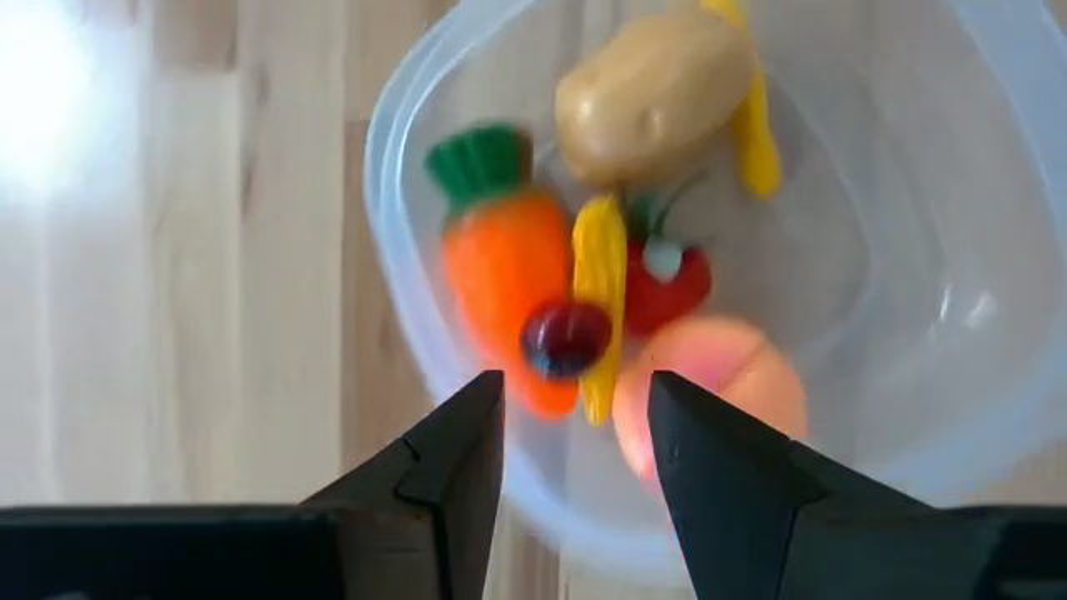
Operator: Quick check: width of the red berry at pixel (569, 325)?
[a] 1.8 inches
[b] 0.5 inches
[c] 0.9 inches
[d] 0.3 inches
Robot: c
